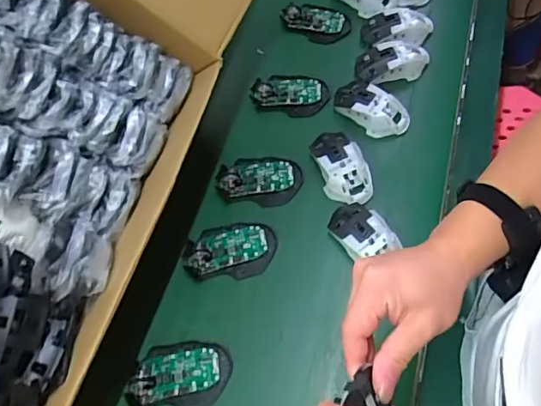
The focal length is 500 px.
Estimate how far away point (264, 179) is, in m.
0.674
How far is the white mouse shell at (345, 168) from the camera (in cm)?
68.3
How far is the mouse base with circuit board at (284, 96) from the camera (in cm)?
75.8
